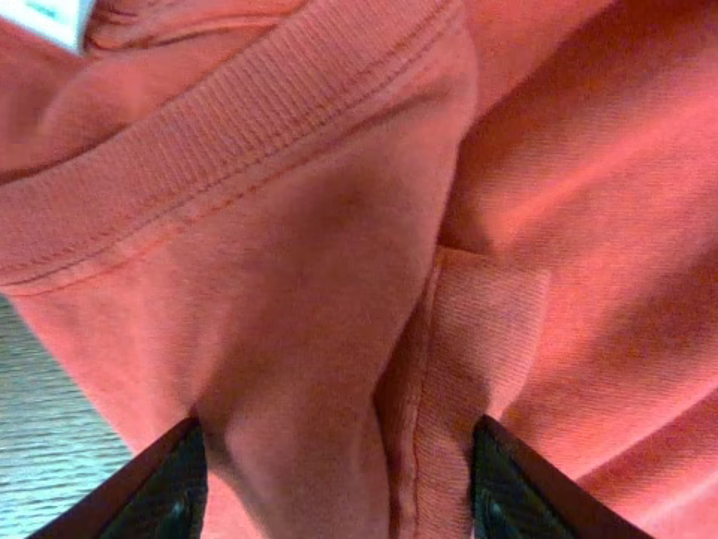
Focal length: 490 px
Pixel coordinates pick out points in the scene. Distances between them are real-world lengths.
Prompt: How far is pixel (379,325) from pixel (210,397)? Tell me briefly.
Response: About 3.8 centimetres.

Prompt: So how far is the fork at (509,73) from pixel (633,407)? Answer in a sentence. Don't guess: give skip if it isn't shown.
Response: skip

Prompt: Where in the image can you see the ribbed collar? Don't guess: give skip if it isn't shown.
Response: (235,135)

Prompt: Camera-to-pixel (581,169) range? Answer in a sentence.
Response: Pixel (581,169) sits about 9.9 centimetres away.

